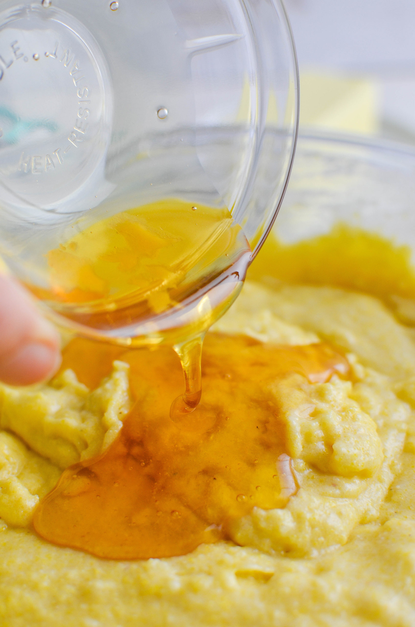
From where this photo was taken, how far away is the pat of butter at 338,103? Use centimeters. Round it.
39cm.

